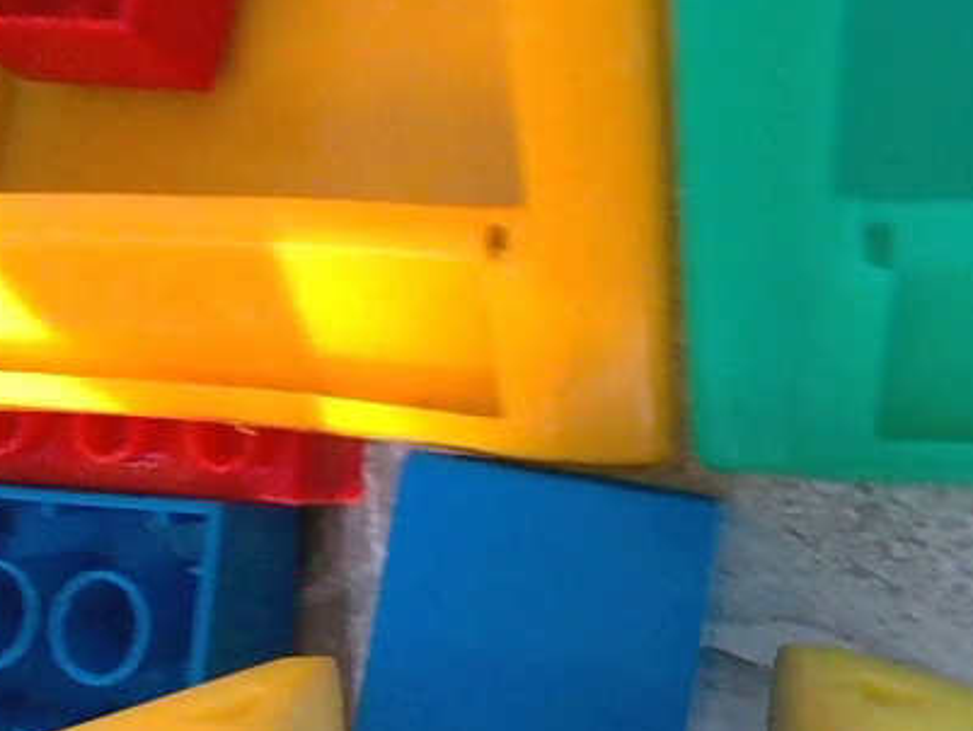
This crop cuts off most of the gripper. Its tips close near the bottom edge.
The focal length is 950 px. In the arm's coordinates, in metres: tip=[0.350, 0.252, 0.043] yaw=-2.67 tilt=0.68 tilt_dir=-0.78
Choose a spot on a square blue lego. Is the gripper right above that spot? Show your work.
Square blue lego: pixel (540, 603)
Where the gripper would land: (558, 697)
Offset right in the picture ~ 0.001 m
Offset up in the picture ~ 0.010 m
Picture right, in the arm's axes = (cos(yaw), sin(yaw)) = (cos(-2.67), sin(-2.67)) = (-0.891, -0.454)
Picture up, in the arm's axes = (-sin(yaw), cos(yaw)) = (0.454, -0.891)
Move = offset right * picture right + offset up * picture up = 0.001 * (-0.891, -0.454) + 0.010 * (0.454, -0.891) = (0.004, -0.009) m
Target = tip + move = (0.350, 0.252) + (0.004, -0.009) = (0.354, 0.243) m
Distance to move = sqrt(0.004**2 + (-0.009)**2) = 0.010 m
Lined up (within 0.02 m)? 0.010 < 0.02, so yes
